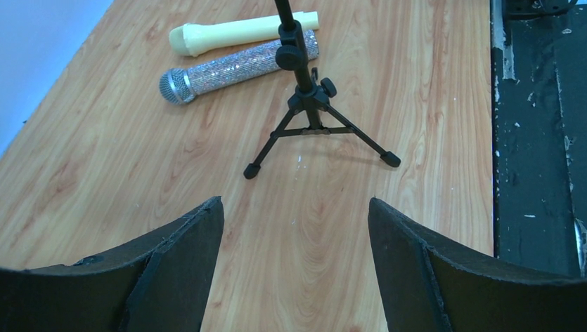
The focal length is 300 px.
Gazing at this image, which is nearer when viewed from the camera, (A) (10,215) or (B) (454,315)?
(B) (454,315)

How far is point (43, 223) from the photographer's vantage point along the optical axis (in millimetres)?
413

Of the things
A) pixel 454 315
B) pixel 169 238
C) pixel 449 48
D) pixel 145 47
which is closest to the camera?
pixel 454 315

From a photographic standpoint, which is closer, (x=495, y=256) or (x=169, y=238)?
(x=169, y=238)

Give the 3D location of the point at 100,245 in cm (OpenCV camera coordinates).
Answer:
(-24.1, 9.9, 37.8)

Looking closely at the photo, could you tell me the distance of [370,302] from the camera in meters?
0.284

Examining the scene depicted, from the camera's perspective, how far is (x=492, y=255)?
27.9 cm

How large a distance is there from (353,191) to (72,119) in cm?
46.7

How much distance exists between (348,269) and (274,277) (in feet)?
0.251

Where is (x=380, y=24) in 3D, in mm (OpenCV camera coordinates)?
(129, -210, 447)

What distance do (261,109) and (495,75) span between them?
0.298 metres

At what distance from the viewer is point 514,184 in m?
0.302

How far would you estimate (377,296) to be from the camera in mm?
286

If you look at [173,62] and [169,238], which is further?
[173,62]

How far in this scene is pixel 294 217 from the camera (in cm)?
34.0

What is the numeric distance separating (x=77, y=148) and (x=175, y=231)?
1.549 feet

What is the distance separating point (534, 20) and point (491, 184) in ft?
0.807

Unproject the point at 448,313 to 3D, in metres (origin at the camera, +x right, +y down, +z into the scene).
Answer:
(0.037, 0.036, 0.072)

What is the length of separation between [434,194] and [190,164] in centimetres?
29.9

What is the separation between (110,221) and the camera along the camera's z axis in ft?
1.281

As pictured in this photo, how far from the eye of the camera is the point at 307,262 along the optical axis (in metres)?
0.315

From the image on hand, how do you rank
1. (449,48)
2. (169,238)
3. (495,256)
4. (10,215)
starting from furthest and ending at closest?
(10,215) → (449,48) → (495,256) → (169,238)

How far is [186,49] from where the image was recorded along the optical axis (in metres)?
0.473
